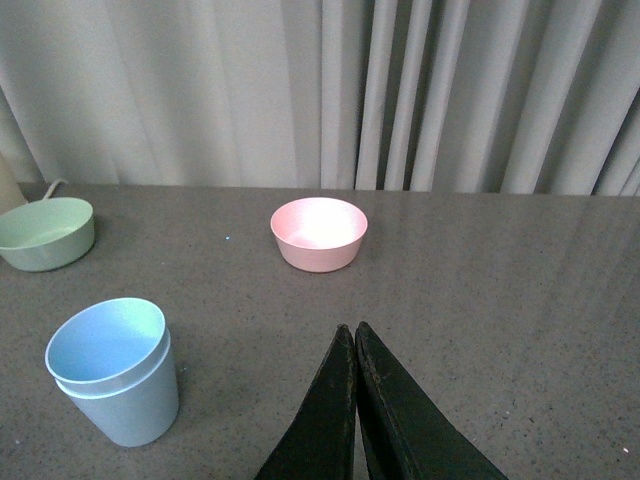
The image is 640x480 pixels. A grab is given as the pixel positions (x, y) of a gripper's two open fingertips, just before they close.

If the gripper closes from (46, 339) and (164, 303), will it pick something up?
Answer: No

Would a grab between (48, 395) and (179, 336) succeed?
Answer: Yes

